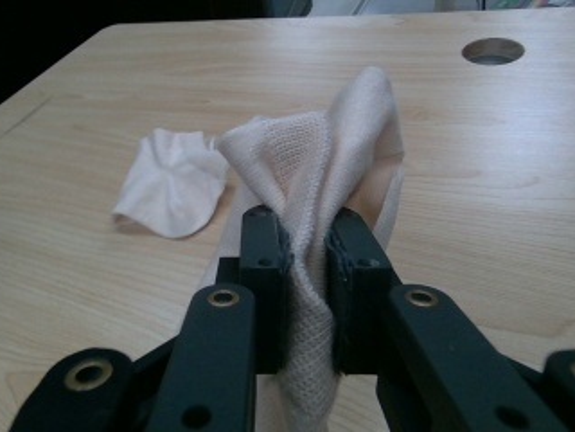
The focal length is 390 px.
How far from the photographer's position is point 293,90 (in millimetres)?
376

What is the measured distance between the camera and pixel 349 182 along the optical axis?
0.099 meters

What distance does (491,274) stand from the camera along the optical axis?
216 mm

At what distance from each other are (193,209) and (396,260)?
143mm

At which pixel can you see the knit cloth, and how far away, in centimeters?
(327, 162), 9.9 centimeters

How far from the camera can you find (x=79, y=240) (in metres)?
0.290

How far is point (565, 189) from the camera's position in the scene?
0.803 feet

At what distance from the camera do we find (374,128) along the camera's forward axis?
10.7cm

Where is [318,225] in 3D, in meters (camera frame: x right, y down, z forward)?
(0.007, 0.002, 0.093)

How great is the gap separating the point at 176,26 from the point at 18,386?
493mm

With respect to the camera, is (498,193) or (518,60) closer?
(498,193)

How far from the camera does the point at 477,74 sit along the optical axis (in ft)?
1.116

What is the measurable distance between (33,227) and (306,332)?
0.313 meters

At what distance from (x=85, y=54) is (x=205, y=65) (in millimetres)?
226

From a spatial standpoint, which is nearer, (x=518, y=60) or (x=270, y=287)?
(x=270, y=287)

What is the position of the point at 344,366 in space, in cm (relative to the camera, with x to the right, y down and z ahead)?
(1.1, 3.1, 8.0)

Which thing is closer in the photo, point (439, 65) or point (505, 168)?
point (505, 168)

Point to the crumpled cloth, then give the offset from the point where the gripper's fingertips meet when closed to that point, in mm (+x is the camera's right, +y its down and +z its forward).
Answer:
(173, 186), offset (-86, -28, 169)

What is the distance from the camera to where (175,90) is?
420 millimetres
